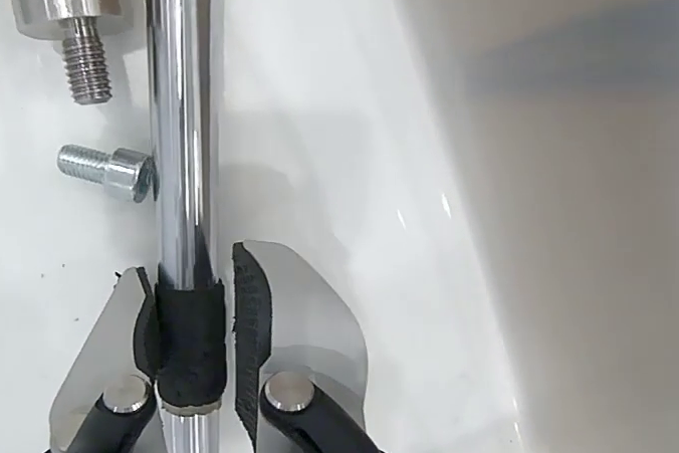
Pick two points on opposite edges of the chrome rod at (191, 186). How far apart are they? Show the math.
Actual size: about 1.4 cm
Edge pixels: (154, 187), (216, 186)
Size in pixels = sqrt((216 - 154)^2 + (187 - 186)^2) = 62 px
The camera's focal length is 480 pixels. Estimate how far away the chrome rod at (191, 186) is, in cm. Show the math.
Depth = focal length * actual size / size in pixels = 480 * 1.4 / 62 = 10.8 cm
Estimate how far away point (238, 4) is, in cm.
11.4
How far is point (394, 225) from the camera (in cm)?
13.4
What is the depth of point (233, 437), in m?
0.154
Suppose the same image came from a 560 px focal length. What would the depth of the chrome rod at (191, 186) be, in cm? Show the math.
Depth = focal length * actual size / size in pixels = 560 * 1.4 / 62 = 12.6 cm
